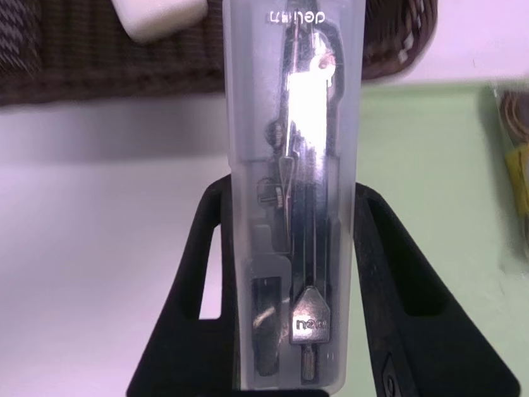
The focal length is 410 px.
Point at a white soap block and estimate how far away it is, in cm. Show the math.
Pixel: (154, 3)
Endpoints: (115, 10), (207, 10)
Size in the image = 207 - 115 = 92 px
True size ≈ 6.3 cm
Depth = focal length · true size / size in the image = 410 · 6.3 / 92 = 28.1 cm
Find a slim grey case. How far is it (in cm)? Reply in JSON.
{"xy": [294, 185], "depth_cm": 13.8}
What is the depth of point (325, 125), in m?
0.135
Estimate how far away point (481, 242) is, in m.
0.276
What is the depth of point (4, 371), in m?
0.298
